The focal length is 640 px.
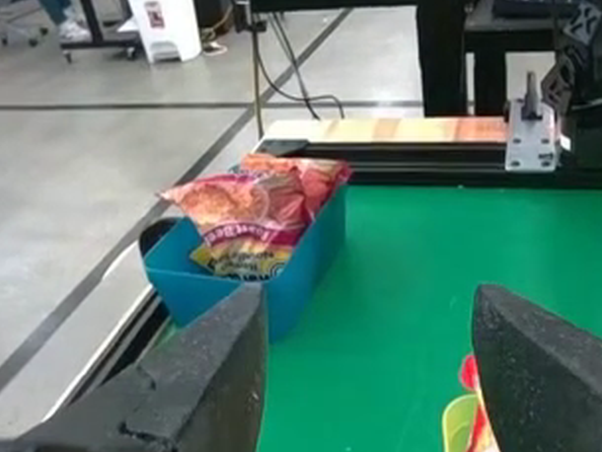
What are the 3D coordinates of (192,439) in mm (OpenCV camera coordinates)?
(-11, 21, 65)

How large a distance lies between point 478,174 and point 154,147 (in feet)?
8.347

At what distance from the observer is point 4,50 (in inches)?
198.14

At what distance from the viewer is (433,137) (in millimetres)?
765

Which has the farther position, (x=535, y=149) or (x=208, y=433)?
(x=535, y=149)

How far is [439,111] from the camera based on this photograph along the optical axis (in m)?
1.085

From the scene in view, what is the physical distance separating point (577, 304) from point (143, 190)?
2367 millimetres

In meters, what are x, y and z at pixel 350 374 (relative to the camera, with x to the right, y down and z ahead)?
(0.037, 0.110, 0.482)

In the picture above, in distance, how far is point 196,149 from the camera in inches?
116.75

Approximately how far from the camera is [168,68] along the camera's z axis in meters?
4.021

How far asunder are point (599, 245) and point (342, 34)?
359.8cm

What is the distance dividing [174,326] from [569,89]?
0.423 metres

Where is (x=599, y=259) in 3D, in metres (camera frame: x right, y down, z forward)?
(0.255, 0.029, 0.542)

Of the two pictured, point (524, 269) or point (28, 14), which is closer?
point (524, 269)

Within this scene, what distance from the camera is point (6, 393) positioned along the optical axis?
179.4 centimetres

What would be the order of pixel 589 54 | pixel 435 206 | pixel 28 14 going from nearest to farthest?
1. pixel 589 54
2. pixel 435 206
3. pixel 28 14

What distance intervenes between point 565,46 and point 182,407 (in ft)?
1.973

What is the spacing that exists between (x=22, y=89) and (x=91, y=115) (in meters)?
0.927

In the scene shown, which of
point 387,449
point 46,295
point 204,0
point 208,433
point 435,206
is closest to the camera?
point 208,433

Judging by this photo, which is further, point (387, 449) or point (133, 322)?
point (133, 322)

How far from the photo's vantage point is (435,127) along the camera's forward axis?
30.93 inches

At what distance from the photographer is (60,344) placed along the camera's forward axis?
1.937 meters

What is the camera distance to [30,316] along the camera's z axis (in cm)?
207.7
